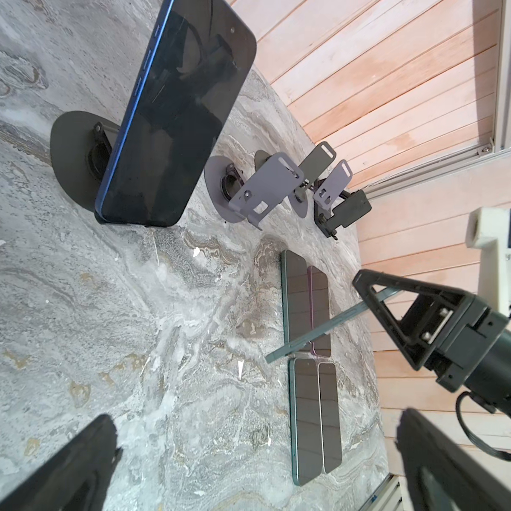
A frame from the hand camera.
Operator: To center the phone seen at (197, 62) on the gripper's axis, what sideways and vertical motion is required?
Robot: left 4 cm; up 11 cm
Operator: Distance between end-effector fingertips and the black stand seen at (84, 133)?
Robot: 24 cm
